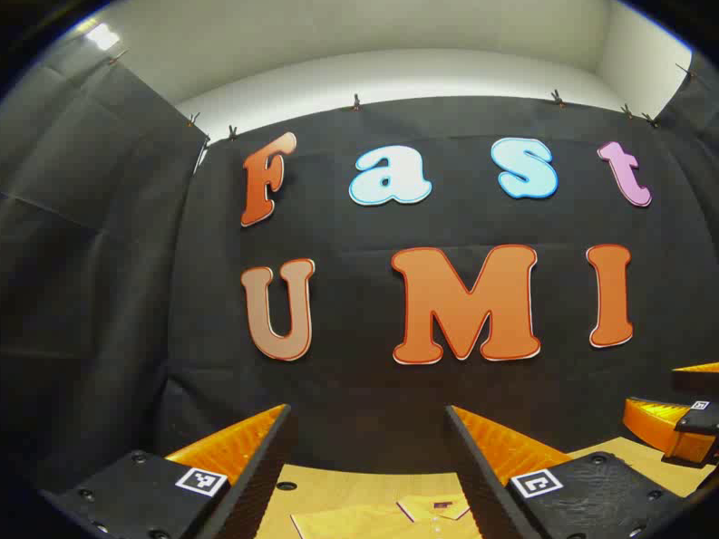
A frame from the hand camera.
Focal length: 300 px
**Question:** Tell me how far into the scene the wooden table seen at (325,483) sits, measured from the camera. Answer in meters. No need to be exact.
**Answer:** Around 0.59 meters.

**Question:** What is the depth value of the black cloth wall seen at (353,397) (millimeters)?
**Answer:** Around 727 millimeters.

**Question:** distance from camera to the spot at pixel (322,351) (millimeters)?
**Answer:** Around 778 millimeters.

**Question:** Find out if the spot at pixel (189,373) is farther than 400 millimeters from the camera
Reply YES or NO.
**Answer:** YES.

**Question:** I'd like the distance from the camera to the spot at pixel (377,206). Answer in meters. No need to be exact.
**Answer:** Around 0.85 meters.

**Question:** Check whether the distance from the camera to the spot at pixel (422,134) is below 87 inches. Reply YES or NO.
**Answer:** YES.

